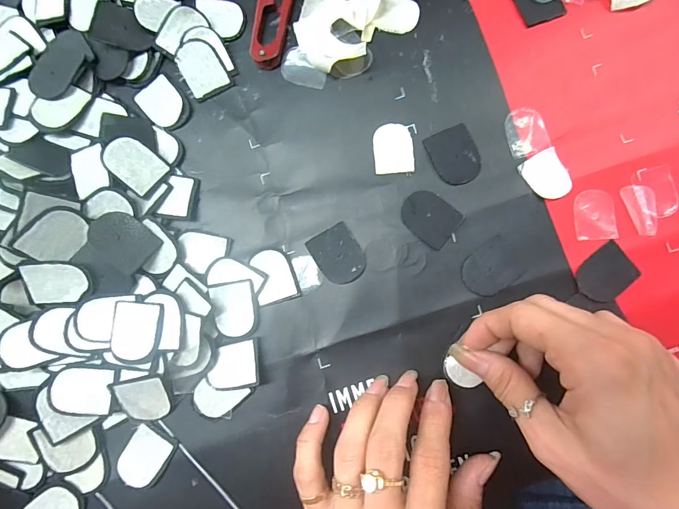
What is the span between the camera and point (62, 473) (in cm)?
21.1

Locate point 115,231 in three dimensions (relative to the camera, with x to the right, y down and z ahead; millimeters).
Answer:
(-127, -13, 212)

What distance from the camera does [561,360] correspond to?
0.520ft

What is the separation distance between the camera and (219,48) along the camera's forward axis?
0.234 metres

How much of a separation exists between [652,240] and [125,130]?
0.319m

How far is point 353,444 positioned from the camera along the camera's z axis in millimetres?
184

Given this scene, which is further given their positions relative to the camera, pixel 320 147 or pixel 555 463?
pixel 320 147

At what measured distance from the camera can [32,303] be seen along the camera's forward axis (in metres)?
0.208

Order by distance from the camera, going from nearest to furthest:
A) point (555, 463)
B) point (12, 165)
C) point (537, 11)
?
point (555, 463), point (12, 165), point (537, 11)

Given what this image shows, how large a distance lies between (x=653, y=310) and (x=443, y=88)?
7.12 inches

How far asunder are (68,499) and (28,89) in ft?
0.789

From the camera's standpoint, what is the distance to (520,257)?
224 mm

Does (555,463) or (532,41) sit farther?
(532,41)

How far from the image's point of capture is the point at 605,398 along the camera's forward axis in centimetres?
14.4

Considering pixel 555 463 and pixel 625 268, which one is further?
pixel 625 268

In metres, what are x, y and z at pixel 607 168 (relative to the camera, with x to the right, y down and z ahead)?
(0.164, -0.053, 0.227)

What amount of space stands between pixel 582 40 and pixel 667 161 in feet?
0.300

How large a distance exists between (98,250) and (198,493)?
0.150 m

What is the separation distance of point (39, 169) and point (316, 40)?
178 mm

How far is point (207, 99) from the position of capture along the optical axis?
236mm

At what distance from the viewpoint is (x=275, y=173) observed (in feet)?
0.762

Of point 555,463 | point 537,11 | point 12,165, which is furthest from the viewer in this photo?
point 537,11

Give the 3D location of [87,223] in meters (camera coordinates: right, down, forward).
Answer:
(-0.141, -0.017, 0.209)
